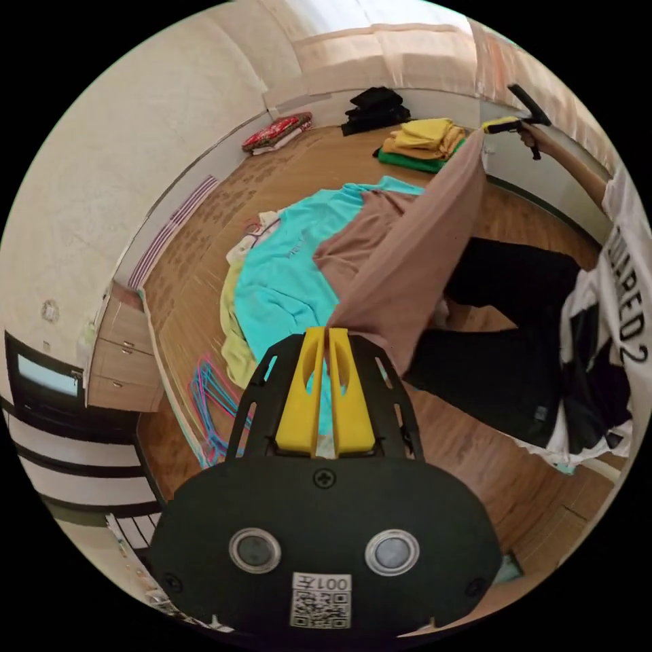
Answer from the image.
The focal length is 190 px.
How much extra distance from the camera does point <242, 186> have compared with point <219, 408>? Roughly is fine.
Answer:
around 524mm
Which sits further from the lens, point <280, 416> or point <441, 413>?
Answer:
point <441, 413>
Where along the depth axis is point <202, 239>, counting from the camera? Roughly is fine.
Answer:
around 1010mm
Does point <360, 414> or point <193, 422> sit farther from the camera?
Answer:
point <193, 422>
